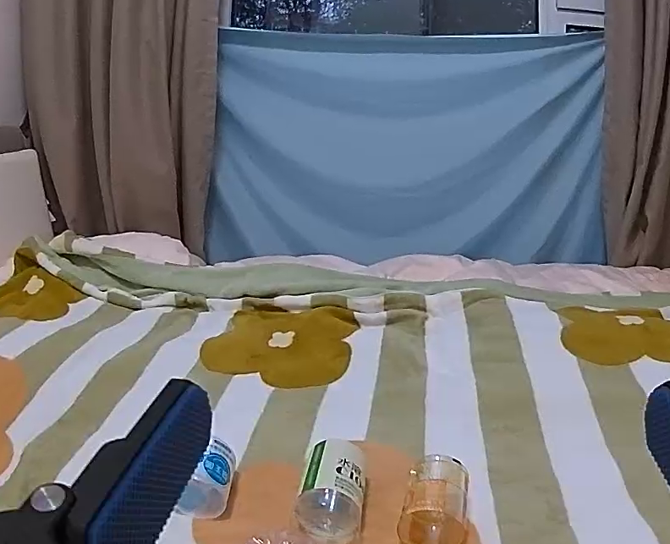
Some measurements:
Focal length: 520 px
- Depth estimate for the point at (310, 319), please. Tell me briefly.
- Close to 877 mm.
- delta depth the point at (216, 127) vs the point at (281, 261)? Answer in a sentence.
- Depth difference is 231 mm.
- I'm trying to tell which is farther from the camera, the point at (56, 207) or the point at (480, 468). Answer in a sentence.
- It would be the point at (56, 207).
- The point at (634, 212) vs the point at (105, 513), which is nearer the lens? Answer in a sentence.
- The point at (105, 513) is closer.
